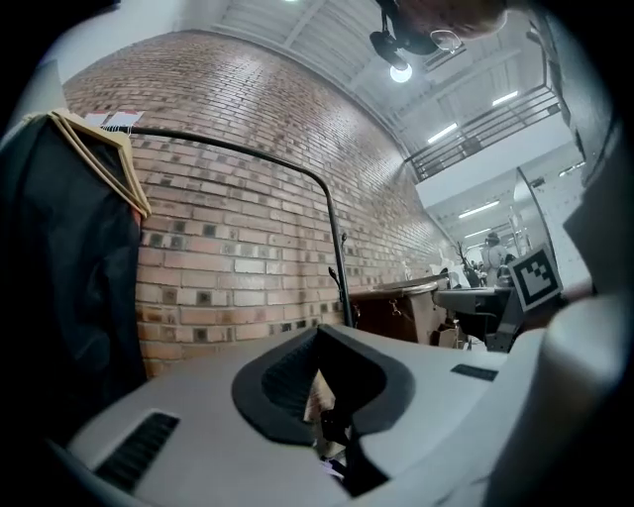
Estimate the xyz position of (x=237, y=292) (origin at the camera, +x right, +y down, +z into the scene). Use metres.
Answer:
(-0.291, 0.142, 0.488)

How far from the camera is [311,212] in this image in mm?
804

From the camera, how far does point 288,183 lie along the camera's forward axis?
0.76 metres

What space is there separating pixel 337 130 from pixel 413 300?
1.78 m

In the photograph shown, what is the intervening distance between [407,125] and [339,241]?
599.0 cm

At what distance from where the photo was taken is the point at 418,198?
111.76 inches

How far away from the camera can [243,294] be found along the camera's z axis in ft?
1.64

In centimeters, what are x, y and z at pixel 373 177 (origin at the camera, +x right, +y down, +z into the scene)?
(61.4, -83.9, 150.8)

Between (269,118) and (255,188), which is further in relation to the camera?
(269,118)

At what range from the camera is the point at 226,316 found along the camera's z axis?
1.456ft

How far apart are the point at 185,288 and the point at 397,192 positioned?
7.832 feet

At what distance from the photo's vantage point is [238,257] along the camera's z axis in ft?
1.72

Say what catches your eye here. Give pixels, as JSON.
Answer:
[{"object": "wooden hanger", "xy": [104, 150]}]

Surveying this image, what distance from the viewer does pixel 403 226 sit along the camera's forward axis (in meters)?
1.65

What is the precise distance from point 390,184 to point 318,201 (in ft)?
4.95

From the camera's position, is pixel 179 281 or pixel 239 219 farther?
pixel 239 219

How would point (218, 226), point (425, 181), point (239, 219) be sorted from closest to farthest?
point (218, 226) → point (239, 219) → point (425, 181)

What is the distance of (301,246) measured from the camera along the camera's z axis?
708 millimetres
